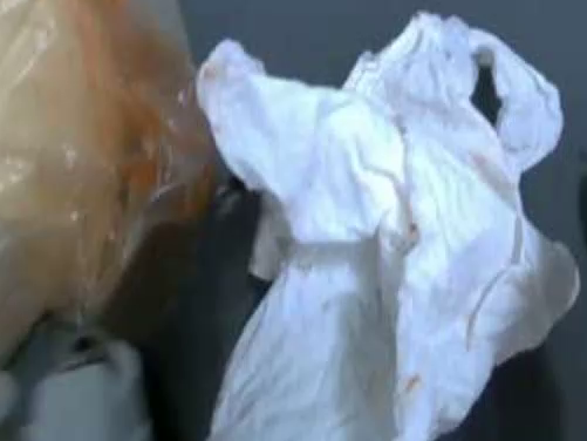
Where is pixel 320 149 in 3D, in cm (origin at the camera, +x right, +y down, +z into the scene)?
(0.6, -1.1, 11.3)

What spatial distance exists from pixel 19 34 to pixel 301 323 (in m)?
0.06

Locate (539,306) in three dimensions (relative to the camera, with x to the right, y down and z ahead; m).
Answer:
(0.053, 0.014, 0.117)

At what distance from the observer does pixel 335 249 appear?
0.12 meters

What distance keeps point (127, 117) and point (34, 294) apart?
0.03 m

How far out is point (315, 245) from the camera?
11.6cm

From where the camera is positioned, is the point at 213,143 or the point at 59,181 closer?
the point at 59,181

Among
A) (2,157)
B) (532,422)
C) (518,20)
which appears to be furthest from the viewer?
(518,20)

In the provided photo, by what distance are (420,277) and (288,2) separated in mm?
99

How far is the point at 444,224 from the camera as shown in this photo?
0.375 ft

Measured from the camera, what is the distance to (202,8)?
175mm

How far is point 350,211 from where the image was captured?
0.12m

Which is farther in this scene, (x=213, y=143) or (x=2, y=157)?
(x=213, y=143)

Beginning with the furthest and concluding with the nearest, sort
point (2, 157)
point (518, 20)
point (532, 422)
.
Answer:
point (518, 20) > point (532, 422) > point (2, 157)

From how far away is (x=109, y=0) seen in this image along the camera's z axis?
0.361ft

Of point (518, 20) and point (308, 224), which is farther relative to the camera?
point (518, 20)

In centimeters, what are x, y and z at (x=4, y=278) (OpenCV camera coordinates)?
(-4.7, 0.7, 10.3)

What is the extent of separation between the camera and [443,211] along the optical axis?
0.12 metres

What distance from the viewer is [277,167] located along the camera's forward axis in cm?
11.2

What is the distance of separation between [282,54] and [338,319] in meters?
0.08

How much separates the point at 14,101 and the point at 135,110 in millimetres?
21

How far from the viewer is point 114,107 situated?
4.34 inches
